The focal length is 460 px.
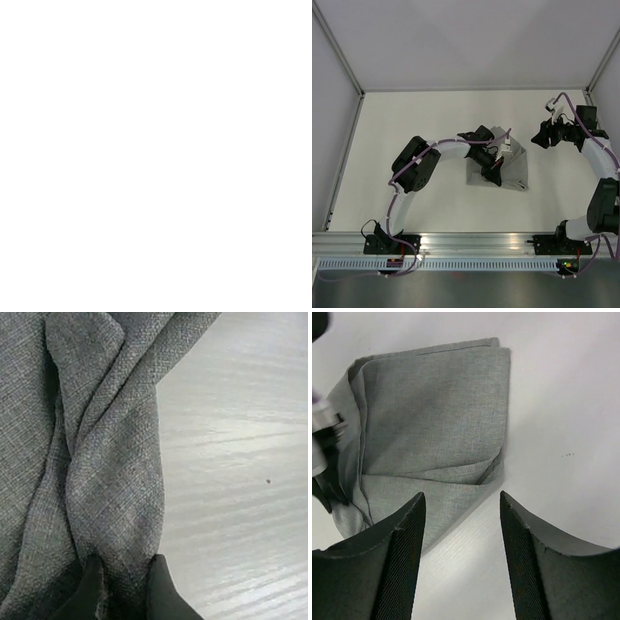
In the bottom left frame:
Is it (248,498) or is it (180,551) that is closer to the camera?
(180,551)

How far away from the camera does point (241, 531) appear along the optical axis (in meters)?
0.194

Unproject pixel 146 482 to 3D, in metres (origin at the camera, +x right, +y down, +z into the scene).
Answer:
(-0.002, 0.005, 0.143)

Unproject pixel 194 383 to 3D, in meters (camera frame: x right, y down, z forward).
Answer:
(0.016, -0.033, 0.190)

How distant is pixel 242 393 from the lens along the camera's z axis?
0.205 m

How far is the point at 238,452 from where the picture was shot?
0.199 metres

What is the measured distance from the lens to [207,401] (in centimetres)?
19.2

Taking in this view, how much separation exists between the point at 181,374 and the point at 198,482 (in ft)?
0.140

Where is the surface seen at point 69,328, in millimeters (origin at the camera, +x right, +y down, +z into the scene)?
(-26, -43, 147)

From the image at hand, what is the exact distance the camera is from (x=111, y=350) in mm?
143

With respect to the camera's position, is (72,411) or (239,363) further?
(239,363)

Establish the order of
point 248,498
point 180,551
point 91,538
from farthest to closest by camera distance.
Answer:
point 248,498, point 180,551, point 91,538

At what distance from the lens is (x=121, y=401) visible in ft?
0.475

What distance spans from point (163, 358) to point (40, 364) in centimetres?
3.9

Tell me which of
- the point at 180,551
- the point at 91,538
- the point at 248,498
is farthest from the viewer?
the point at 248,498

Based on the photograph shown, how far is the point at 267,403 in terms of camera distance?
8.39 inches

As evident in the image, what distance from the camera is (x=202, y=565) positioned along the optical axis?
0.590ft

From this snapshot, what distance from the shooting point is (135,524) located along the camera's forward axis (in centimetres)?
13.9

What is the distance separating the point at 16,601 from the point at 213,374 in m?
0.120

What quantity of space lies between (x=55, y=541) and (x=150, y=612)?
5.2cm

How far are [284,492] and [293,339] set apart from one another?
75mm

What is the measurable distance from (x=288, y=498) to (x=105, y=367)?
113mm

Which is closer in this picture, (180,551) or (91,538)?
(91,538)
